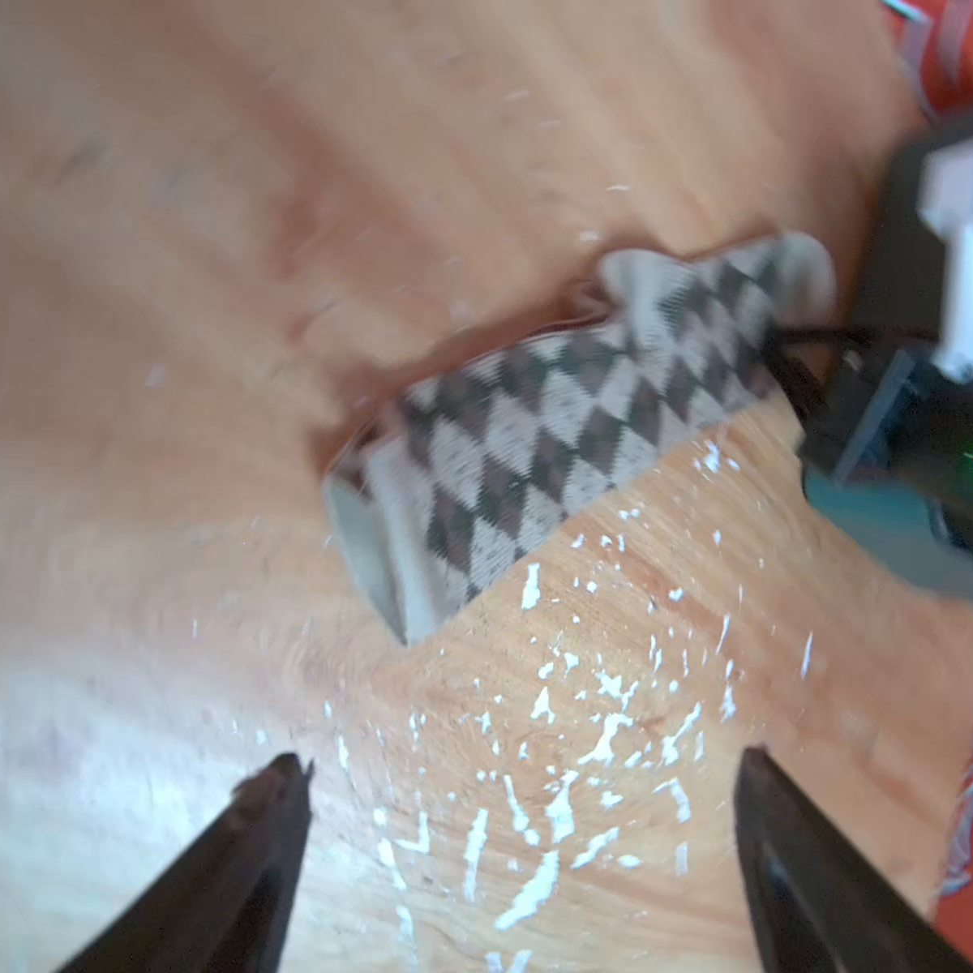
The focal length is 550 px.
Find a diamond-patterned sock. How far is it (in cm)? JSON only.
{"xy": [504, 440], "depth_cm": 22.8}
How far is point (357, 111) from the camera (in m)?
0.199
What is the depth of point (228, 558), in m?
0.183
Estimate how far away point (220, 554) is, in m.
0.181
